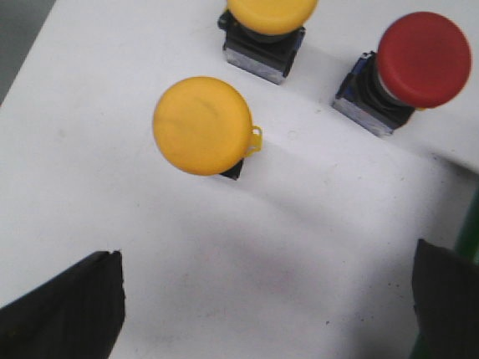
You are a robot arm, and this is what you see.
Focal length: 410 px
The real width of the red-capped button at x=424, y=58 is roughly 3.8 centimeters.
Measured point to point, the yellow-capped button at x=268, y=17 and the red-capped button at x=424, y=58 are 6.4 centimeters apart.
